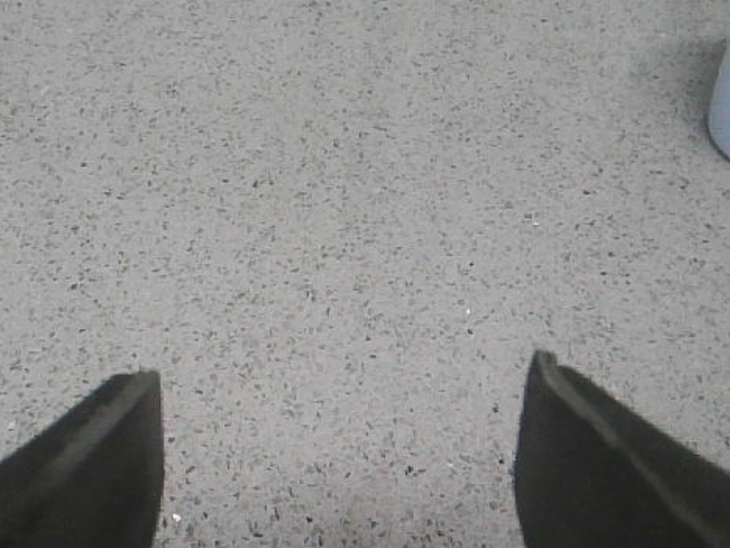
checking depth order, the point at (13, 344) or the point at (648, 69) nearer the camera?

the point at (13, 344)

Is the point at (219, 255) or the point at (138, 505) the nearer one?

the point at (138, 505)

Taking depth into account, what's the distance between the point at (418, 206) and the point at (13, 344)? In centimetres, please.

17.6 cm

How far from the camera would you say the point at (418, 206) is? In centimetres, please.

34.1 cm

depth from camera for the point at (682, 222)
In centimetres, please.

34.4 cm

